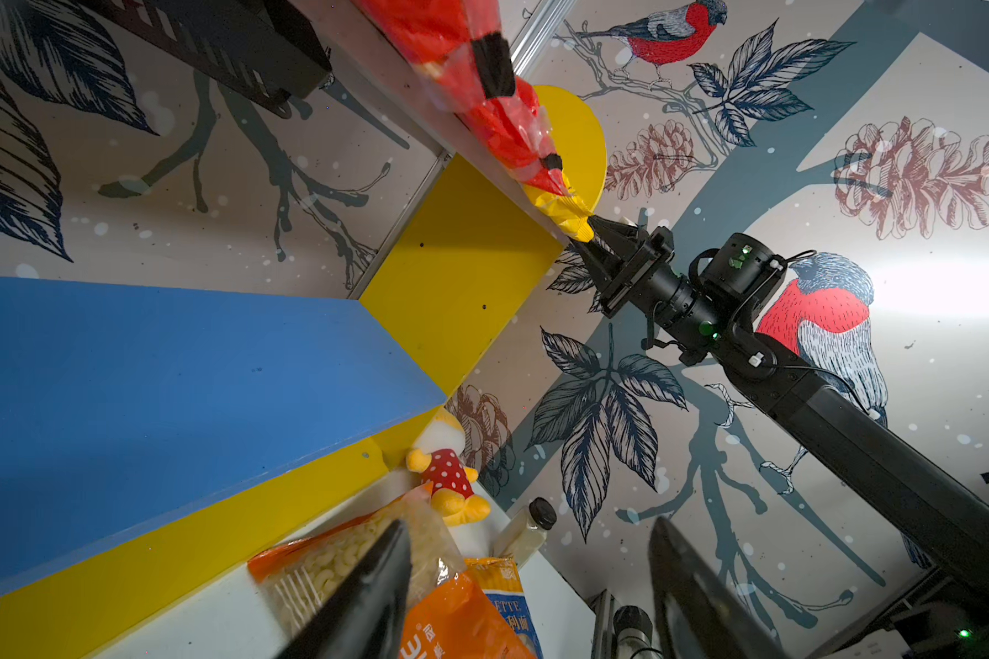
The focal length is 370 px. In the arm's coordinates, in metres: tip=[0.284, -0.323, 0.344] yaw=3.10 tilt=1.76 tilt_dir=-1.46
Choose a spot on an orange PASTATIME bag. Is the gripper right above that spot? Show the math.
Orange PASTATIME bag: pixel (454, 625)
Going straight down, the gripper lands: below the picture
Offset right in the picture: about 0.111 m
Offset up in the picture: about 0.208 m
Picture right, in the arm's axes = (cos(yaw), sin(yaw)) = (cos(3.10), sin(3.10)) = (-0.999, 0.042)
Picture up, in the arm's axes = (-sin(yaw), cos(yaw)) = (-0.042, -0.999)
Move = offset right * picture right + offset up * picture up = 0.111 * (-0.999, 0.042) + 0.208 * (-0.042, -0.999) = (-0.120, -0.203) m
New position = tip + move = (0.284, -0.323) + (-0.120, -0.203) = (0.164, -0.526) m
Length of the move = sqrt((-0.120)^2 + (-0.203)^2) = 0.236 m
Lined up (within 0.02 m)? 0.236 >= 0.02, so no
